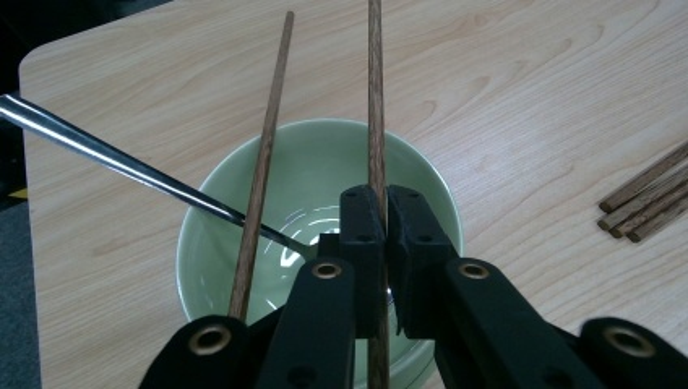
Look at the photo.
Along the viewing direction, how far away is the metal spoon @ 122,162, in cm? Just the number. 14.4
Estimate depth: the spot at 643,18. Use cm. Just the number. 29.5
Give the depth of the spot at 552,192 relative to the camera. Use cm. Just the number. 22.7
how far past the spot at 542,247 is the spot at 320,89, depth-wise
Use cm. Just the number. 7.0
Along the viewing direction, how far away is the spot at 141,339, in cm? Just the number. 19.9
